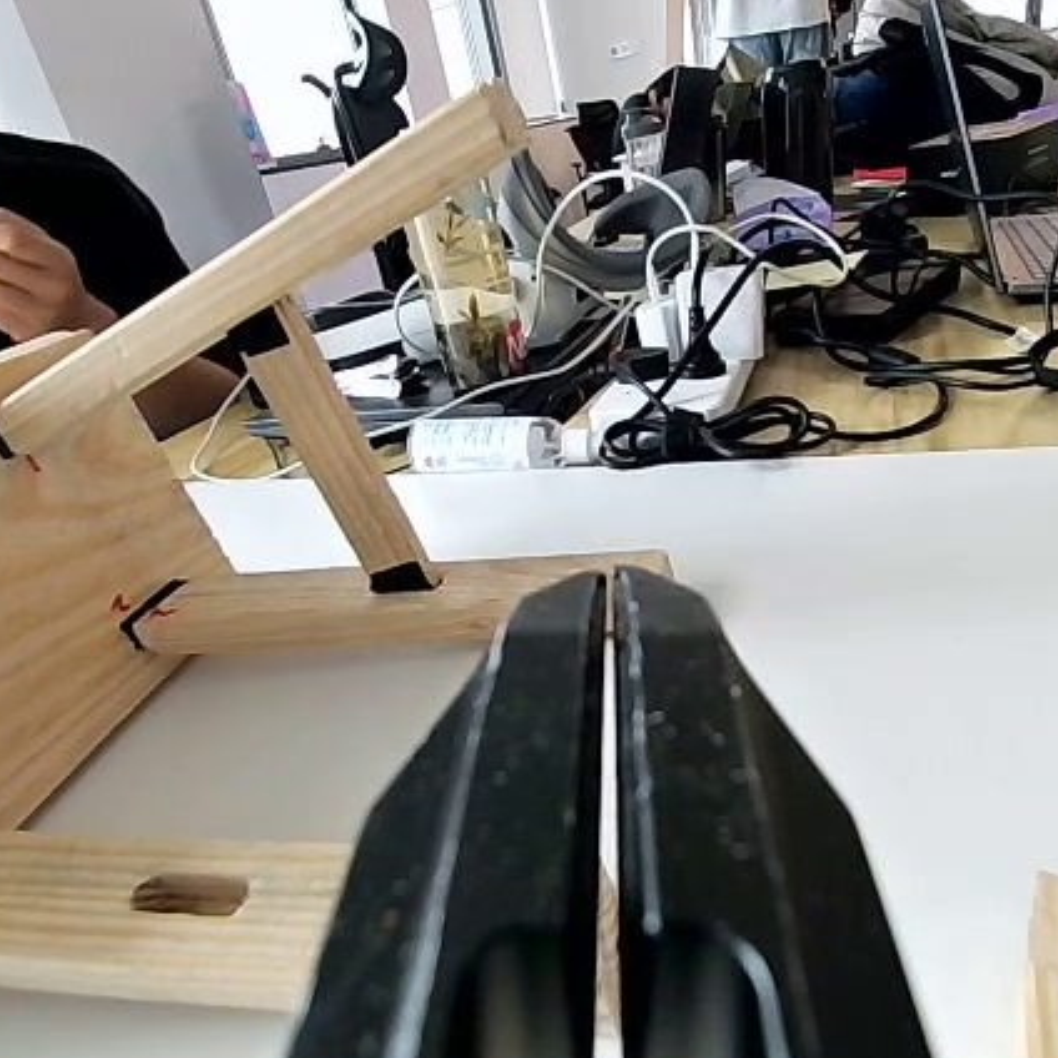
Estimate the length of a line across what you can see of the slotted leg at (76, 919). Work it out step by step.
Real size ≈ 4.1 cm
Opposite edges: (71, 995), (83, 838)
Apparent size = √((83 − 71)² + (995 − 838)²) = 157 px
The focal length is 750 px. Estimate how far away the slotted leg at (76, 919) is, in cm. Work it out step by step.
Depth = focal length × real size ÷ apparent size = 750 × 4.1 ÷ 157 = 19.6 cm
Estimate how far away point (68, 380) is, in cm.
26.4
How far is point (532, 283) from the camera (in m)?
0.595
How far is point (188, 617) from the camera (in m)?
0.316
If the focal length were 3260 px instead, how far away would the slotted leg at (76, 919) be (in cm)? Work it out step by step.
Depth = focal length × real size ÷ apparent size = 3260 × 4.1 ÷ 157 = 85.1 cm
